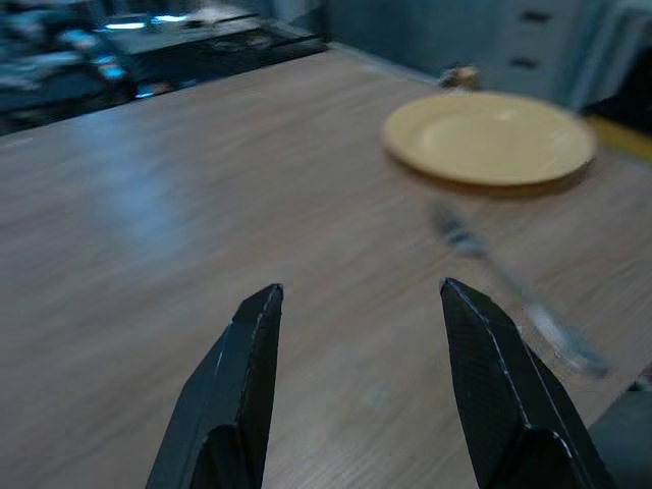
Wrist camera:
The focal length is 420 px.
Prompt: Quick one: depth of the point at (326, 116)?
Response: 0.526 meters.

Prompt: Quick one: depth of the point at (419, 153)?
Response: 0.417 meters.

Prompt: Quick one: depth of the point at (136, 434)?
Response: 0.224 meters.

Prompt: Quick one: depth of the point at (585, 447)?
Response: 0.065 meters.

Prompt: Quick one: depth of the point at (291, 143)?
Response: 0.474 meters.

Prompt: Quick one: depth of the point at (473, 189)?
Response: 0.379 meters.

